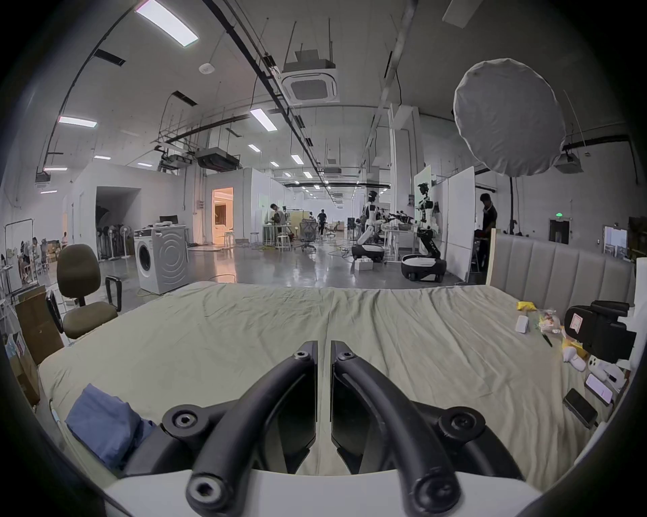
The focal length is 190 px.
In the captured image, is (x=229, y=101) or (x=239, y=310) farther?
(x=229, y=101)

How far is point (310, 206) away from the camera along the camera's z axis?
23.417 feet

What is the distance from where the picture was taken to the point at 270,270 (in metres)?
3.585

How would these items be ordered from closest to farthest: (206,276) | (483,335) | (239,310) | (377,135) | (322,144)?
1. (483,335)
2. (239,310)
3. (206,276)
4. (377,135)
5. (322,144)

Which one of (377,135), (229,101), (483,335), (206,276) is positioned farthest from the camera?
(377,135)

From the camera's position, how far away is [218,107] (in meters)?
3.867

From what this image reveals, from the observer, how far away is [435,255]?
272.2 centimetres

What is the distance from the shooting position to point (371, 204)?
12.889 feet

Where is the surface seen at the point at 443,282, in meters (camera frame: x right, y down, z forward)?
(1.829, 0.360, 2.546)

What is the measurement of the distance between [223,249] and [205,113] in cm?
454.3

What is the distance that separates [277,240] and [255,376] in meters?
5.543

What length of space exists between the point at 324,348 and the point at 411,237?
15.509 ft

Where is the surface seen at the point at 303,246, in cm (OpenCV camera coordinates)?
(-59.6, -37.9, 551.1)

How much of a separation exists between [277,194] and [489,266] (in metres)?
7.533

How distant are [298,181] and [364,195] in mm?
2658

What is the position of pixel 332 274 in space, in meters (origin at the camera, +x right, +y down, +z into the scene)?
(0.155, 0.267, 3.286)

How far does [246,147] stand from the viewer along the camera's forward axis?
6547 mm

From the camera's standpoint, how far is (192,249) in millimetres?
5845

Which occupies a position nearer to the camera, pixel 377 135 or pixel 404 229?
pixel 404 229

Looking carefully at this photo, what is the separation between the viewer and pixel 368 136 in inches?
242.36

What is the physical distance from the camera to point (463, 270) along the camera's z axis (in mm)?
2460

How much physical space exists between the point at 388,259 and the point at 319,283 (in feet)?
6.907

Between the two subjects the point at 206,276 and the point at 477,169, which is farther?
the point at 477,169
